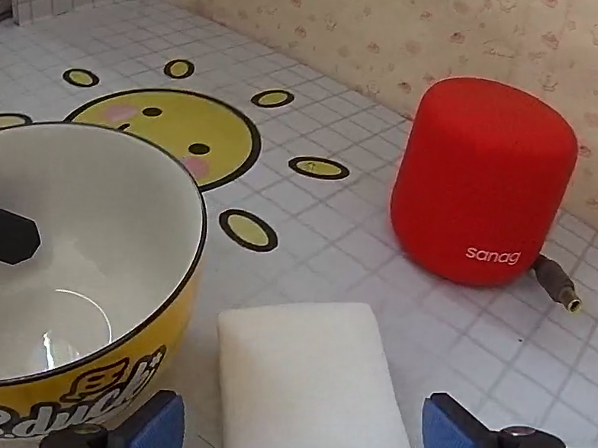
For a narrow frame that holds only half the photo, left or right, which half should go in so the red cylinder speaker is included?
Right.
In a selfie-style mirrored version of this photo, is the bowl @ (40, 346) on the left side?
No.
Which side of the bowl @ (40, 346) would you tap to send it away from the middle of the picture, left or right?
Right.
If the robot was trying to centre the red cylinder speaker, did its aim overshoot to the right?
No.
